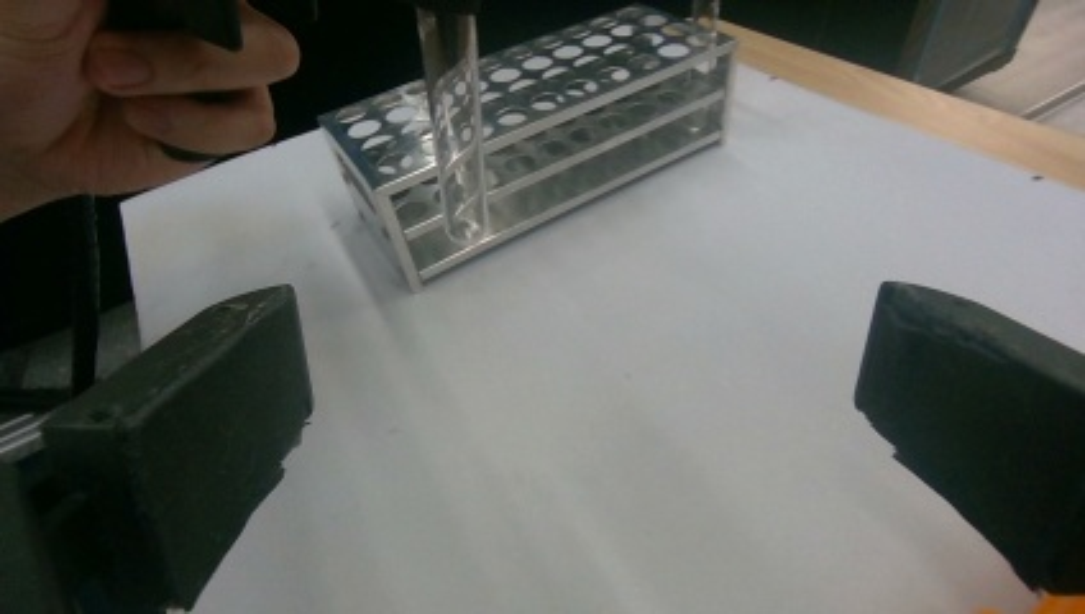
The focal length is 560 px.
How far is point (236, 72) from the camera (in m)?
0.183
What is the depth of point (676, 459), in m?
0.233
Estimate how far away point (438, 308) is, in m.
0.313
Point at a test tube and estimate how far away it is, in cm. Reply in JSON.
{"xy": [456, 177], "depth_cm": 16.0}
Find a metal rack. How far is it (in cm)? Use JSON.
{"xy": [605, 95], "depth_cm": 31.4}
